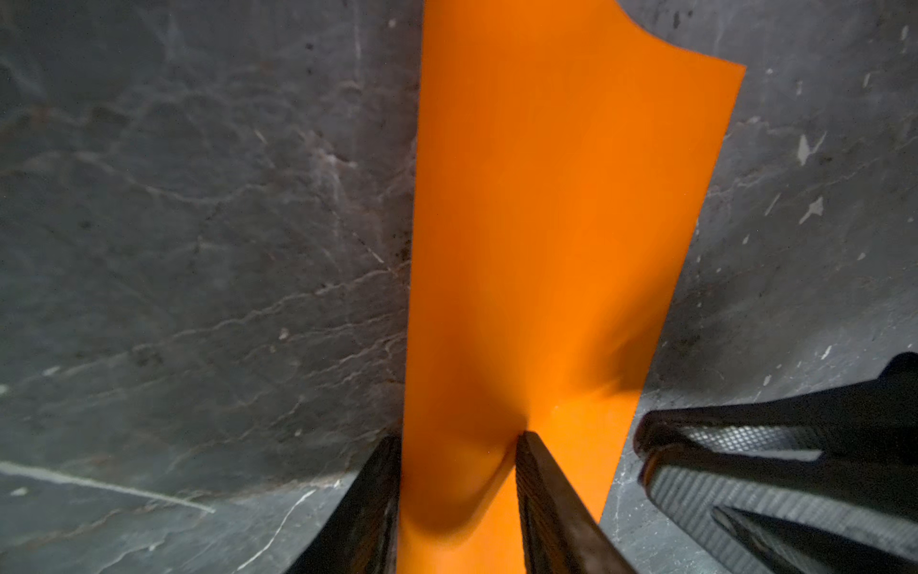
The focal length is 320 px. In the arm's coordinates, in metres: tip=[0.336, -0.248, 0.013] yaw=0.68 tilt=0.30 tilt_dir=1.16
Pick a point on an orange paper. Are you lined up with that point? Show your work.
Orange paper: at (575, 118)
Spot straight below the gripper: (455, 457)
Gap right in the picture ≈ 0.030 m
Gap up in the picture ≈ 0.086 m
Picture right, in the arm's axes = (cos(yaw), sin(yaw)) = (cos(0.68), sin(0.68)) = (0.778, 0.629)
Picture up, in the arm's axes = (-sin(yaw), cos(yaw)) = (-0.629, 0.778)
Move = gap right × picture right + gap up × picture up = 0.030 × (0.778, 0.629) + 0.086 × (-0.629, 0.778) = (-0.031, 0.086) m
Goal = tip + move = (0.336, -0.248) + (-0.031, 0.086) = (0.305, -0.162) m
Length of the move = √((-0.031)² + 0.086²) = 0.091 m
Lined up (within 0.02 m)? 0.091 ≥ 0.02, so no
